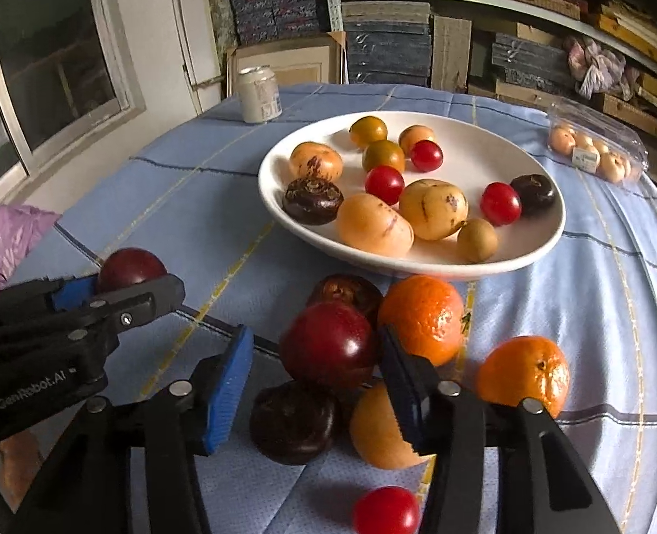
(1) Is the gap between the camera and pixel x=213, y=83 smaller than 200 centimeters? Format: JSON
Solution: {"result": true}
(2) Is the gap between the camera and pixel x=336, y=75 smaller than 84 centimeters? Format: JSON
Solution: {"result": false}
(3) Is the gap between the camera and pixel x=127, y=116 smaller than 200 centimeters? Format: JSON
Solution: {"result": true}
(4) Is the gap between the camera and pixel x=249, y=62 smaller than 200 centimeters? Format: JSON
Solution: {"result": true}
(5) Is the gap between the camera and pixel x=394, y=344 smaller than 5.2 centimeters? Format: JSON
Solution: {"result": false}
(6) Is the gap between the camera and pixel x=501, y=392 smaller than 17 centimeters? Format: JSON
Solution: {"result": true}
